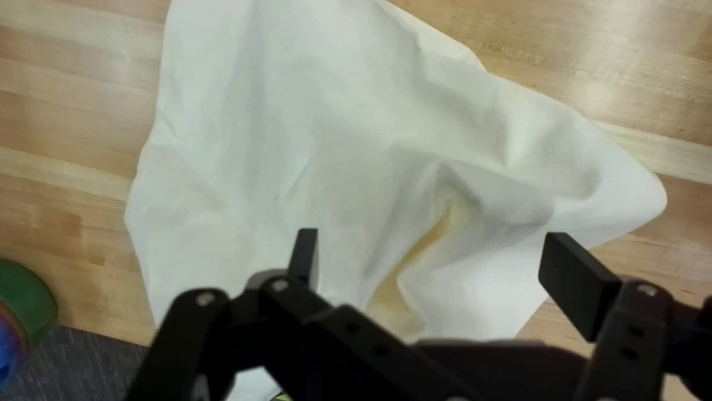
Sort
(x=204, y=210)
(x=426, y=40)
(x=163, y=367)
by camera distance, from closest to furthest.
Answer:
(x=163, y=367) → (x=426, y=40) → (x=204, y=210)

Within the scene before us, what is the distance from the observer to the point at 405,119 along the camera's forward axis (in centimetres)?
28.7

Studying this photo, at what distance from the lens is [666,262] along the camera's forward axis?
0.330m

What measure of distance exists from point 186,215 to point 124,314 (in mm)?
167

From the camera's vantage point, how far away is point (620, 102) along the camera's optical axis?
285 mm

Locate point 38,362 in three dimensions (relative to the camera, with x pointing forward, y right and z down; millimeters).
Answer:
(2064, -1607, 817)

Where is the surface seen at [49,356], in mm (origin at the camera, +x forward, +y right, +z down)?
(2039, -1533, 779)

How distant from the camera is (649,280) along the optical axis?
339 millimetres

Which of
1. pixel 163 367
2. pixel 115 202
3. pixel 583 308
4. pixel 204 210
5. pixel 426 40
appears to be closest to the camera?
pixel 163 367

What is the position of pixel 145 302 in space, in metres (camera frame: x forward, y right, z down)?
(0.411, -0.212, 0.103)

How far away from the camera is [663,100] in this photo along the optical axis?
28.0cm

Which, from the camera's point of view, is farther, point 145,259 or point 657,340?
point 145,259

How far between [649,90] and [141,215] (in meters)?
0.395

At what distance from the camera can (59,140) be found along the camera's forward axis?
1.148 feet

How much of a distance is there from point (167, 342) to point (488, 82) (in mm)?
243

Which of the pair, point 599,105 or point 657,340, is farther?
point 599,105

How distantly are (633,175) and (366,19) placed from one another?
0.196m

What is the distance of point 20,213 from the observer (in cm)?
38.5

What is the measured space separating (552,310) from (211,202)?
12.21 inches

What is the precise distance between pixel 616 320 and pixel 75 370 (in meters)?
2.588

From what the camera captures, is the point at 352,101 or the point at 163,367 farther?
the point at 352,101

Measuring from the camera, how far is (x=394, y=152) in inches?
11.35

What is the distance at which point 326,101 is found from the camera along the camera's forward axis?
0.295 meters
